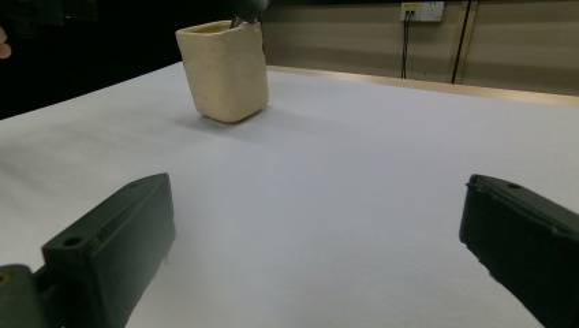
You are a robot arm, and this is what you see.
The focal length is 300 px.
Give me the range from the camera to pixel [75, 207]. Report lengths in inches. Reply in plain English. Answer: The depth is 10.2 inches.
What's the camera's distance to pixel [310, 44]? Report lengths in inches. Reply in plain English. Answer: The depth is 63.2 inches.
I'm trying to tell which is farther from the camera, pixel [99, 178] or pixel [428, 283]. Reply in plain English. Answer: Pixel [99, 178], it's more distant.
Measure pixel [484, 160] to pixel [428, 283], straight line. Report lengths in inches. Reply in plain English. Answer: Around 5.9 inches, point to point.
